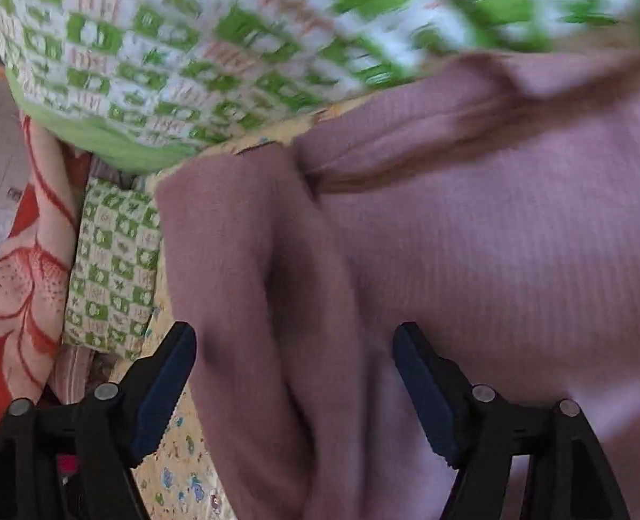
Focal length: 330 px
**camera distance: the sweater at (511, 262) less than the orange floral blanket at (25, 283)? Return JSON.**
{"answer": true}

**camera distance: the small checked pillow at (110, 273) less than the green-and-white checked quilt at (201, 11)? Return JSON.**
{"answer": false}

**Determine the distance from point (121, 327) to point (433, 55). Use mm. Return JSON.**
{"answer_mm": 627}

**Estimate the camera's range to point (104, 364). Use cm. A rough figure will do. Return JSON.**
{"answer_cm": 62}

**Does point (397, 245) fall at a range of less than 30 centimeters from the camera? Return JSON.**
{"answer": true}

